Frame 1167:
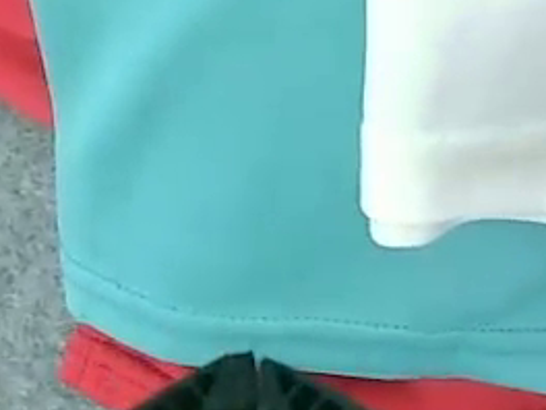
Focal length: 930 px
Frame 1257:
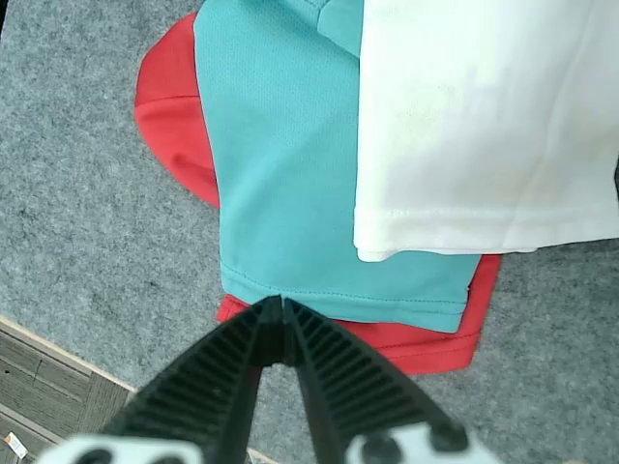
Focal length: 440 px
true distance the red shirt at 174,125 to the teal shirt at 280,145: 8.8 cm
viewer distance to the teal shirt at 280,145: 19.2 cm
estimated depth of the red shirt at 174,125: 24.9 cm
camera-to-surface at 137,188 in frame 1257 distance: 28.4 cm
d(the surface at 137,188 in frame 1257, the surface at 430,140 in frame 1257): 19.3 cm
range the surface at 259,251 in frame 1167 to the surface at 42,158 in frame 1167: 8.6 cm
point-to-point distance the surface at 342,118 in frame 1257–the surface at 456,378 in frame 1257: 16.8 cm
